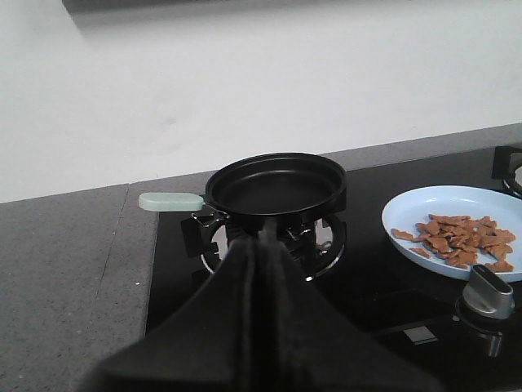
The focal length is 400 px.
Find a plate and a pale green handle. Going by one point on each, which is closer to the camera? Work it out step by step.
Plate: at (409, 208), depth ~ 52.7 cm
Pale green handle: at (161, 202), depth ~ 38.5 cm
Depths: 38.5 < 52.7
Answer: pale green handle
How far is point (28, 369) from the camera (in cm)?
36.7
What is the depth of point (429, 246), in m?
0.46
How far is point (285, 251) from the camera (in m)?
0.11
